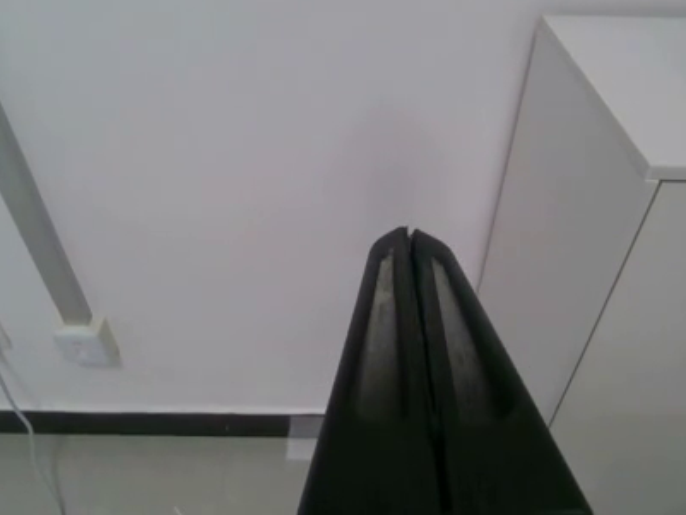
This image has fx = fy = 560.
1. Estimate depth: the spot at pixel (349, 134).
The z-distance from the camera to the spot at pixel (349, 134) is 65.9 centimeters.
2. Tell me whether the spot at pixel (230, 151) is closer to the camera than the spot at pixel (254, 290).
yes
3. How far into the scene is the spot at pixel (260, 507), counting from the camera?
The spot at pixel (260, 507) appears at a camera distance of 99.5 centimeters.
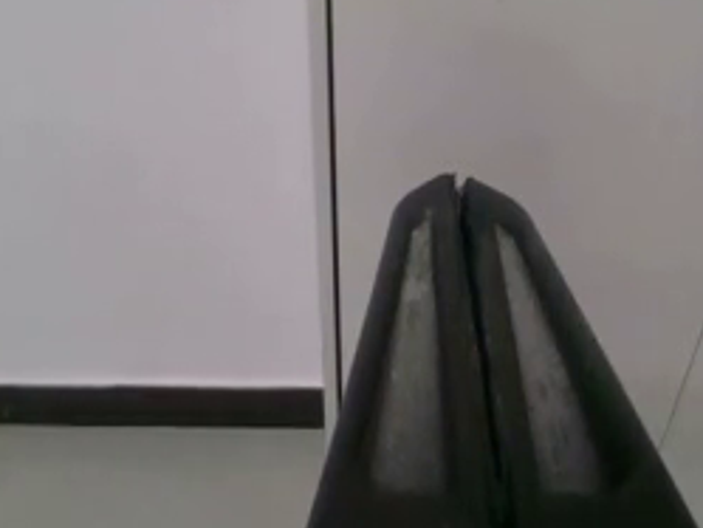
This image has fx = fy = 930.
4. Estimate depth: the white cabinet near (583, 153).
The z-distance from the camera to the white cabinet near (583, 153) is 54.1 centimeters.
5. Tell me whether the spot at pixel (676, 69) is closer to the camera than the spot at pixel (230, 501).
yes
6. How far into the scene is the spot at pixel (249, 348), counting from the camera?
The spot at pixel (249, 348) appears at a camera distance of 110.9 centimeters.
